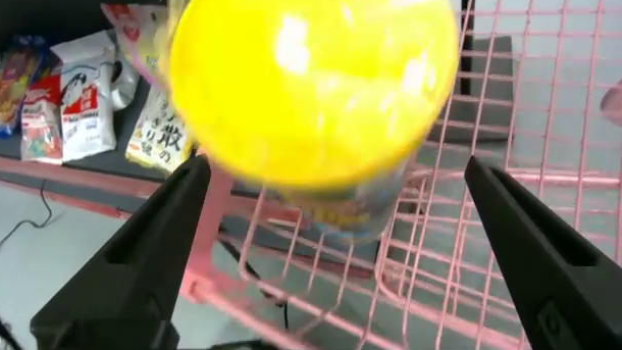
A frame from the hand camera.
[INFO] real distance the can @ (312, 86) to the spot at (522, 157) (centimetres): 88.9
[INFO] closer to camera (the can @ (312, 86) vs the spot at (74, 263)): can @ (312, 86)
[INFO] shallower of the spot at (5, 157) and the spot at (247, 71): spot at (247, 71)
